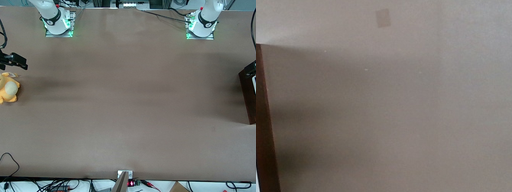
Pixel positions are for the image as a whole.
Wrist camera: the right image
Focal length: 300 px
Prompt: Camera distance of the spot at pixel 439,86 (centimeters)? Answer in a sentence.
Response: Relative to the camera, the spot at pixel 439,86 sits at a depth of 53.4 centimeters.

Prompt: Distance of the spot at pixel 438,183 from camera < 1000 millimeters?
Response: Yes.

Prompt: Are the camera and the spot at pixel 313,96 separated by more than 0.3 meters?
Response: Yes.

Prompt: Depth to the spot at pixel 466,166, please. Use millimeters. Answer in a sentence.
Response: The spot at pixel 466,166 lies at roughly 554 millimeters from the camera.

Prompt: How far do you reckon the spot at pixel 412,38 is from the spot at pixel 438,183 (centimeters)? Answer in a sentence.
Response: The segment joining the spot at pixel 412,38 and the spot at pixel 438,183 has a length of 26.9 centimeters.

